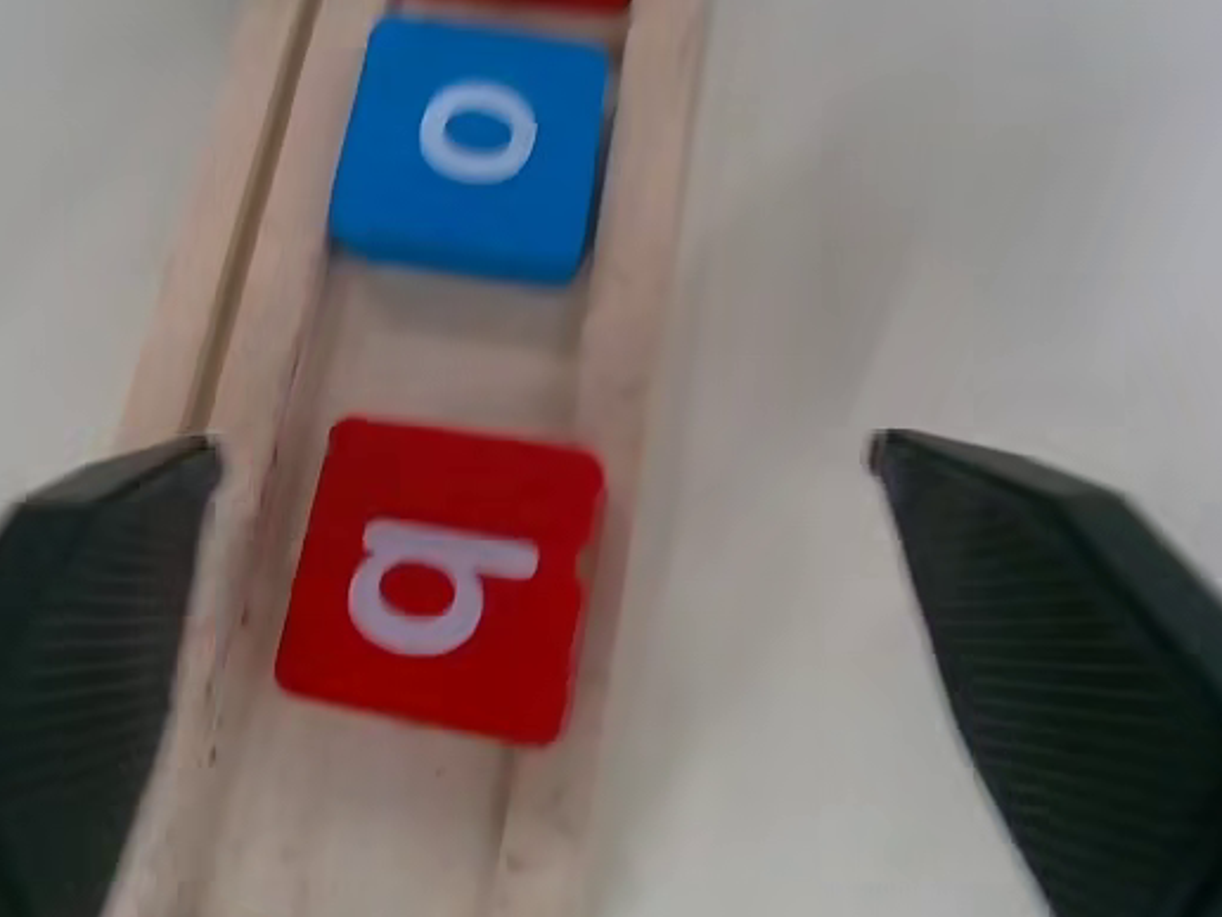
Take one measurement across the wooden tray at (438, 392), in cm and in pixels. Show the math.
Real size ≈ 6.8 cm
Endpoints: (142, 353), (644, 420)
Size in the image = sqrt((644 - 142)^2 + (420 - 353)^2) = 506 px
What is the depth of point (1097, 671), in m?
0.068
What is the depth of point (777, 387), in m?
0.140
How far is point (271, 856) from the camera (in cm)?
11.2
